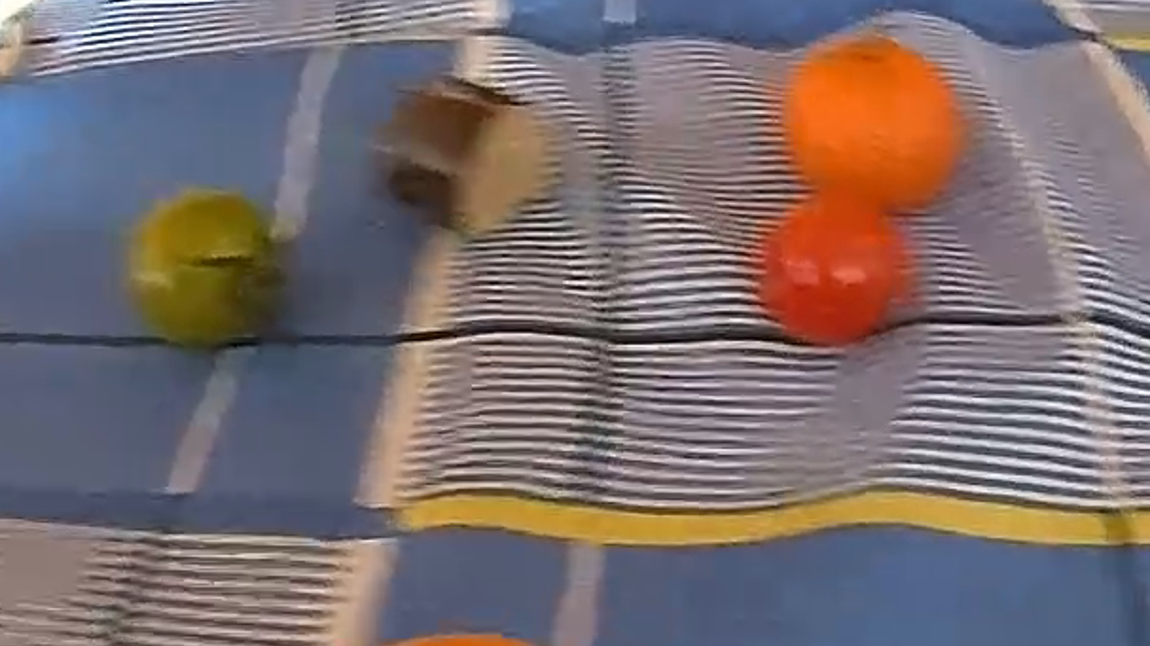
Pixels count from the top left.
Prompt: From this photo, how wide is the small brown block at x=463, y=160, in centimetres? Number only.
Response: 4

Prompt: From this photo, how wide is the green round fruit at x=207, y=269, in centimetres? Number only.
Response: 3

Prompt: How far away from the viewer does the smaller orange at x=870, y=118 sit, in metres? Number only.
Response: 0.22

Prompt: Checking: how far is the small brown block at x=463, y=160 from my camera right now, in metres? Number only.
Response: 0.24

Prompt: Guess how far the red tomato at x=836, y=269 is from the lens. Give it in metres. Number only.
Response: 0.20

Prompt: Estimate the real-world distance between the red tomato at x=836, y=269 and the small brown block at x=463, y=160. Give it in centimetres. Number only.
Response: 8

